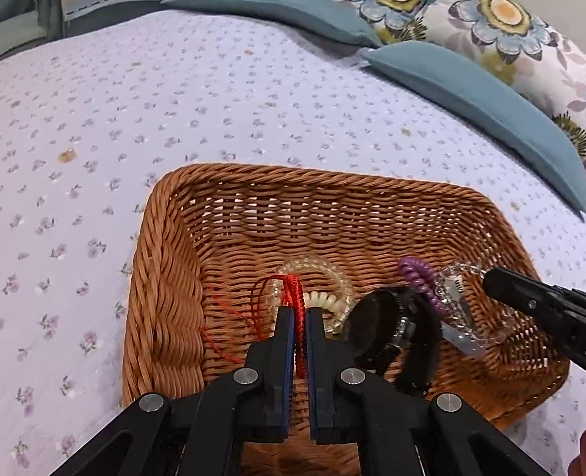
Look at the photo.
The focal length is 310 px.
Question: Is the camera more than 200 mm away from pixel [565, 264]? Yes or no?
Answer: yes

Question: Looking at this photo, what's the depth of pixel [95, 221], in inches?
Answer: The depth of pixel [95, 221] is 8.3 in.

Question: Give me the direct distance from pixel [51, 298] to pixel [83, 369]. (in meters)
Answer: The distance of pixel [51, 298] from pixel [83, 369] is about 0.058 m.

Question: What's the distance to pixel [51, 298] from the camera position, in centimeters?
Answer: Pixel [51, 298] is at a depth of 15.8 cm.

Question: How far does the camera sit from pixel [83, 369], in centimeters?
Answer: The camera is separated from pixel [83, 369] by 13.9 cm.

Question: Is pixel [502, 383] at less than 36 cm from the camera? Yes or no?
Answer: yes

